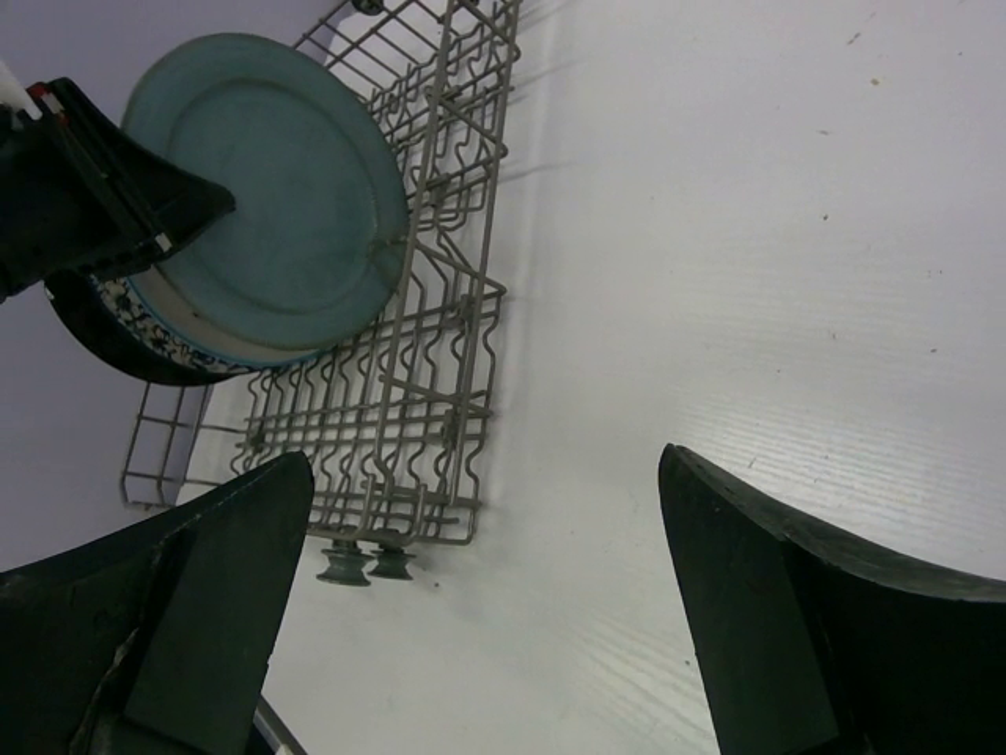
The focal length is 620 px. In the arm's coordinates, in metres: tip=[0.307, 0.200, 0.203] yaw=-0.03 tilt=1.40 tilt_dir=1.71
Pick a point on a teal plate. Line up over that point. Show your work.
Teal plate: pixel (268, 189)
Spot straight below the gripper: (773, 558)
Gap right in the picture ≈ -0.249 m
Gap up in the picture ≈ 0.270 m
Picture right, in the arm's axes = (cos(yaw), sin(yaw)) = (cos(-0.03), sin(-0.03)) = (1.000, -0.030)
Picture up, in the arm's axes = (-sin(yaw), cos(yaw)) = (0.030, 1.000)
Move = gap right * picture right + gap up * picture up = -0.249 * (1.000, -0.030) + 0.270 * (0.030, 1.000) = (-0.241, 0.277) m
Goal = tip + move = (0.307, 0.200) + (-0.241, 0.277) = (0.066, 0.477) m
Distance to move = sqrt((-0.241)^2 + 0.277^2) = 0.367 m
Already lined up (within 0.02 m)? 0.367 >= 0.02, so no
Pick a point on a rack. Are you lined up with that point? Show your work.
Rack: pixel (425, 362)
Spot straight below the gripper: (773, 558)
Gap right in the picture ≈ -0.222 m
Gap up in the picture ≈ 0.170 m
Picture right, in the arm's axes = (cos(yaw), sin(yaw)) = (cos(-0.03), sin(-0.03)) = (1.000, -0.030)
Picture up, in the arm's axes = (-sin(yaw), cos(yaw)) = (0.030, 1.000)
Move = gap right * picture right + gap up * picture up = -0.222 * (1.000, -0.030) + 0.170 * (0.030, 1.000) = (-0.217, 0.177) m
Goal = tip + move = (0.307, 0.200) + (-0.217, 0.177) = (0.090, 0.377) m
Distance to move = sqrt((-0.217)^2 + 0.177^2) = 0.280 m
Lined up (within 0.02 m)? 0.280 >= 0.02, so no
